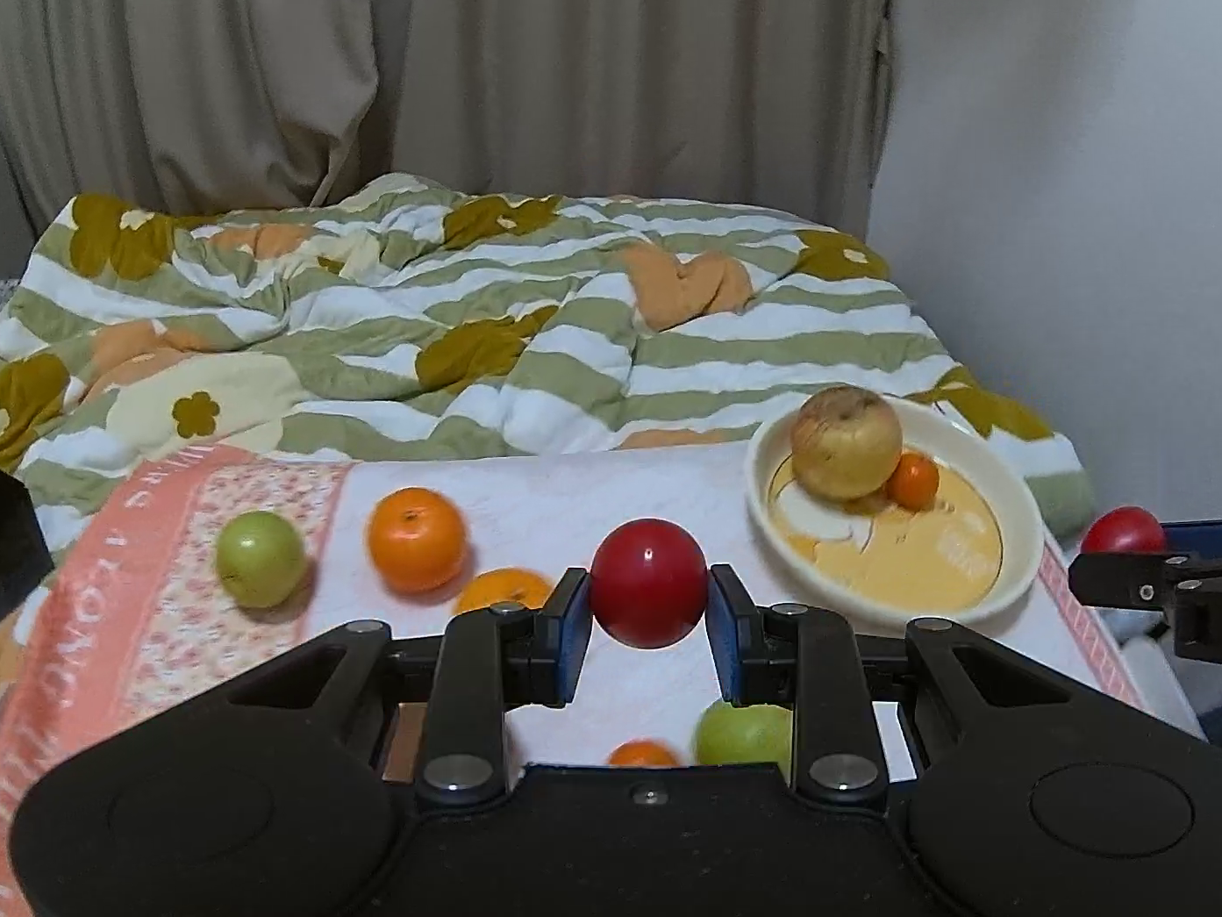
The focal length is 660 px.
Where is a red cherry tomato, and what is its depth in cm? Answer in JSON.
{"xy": [649, 566], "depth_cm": 13.8}
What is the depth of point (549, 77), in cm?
124.5
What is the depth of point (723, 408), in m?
0.77
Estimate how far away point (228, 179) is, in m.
1.12
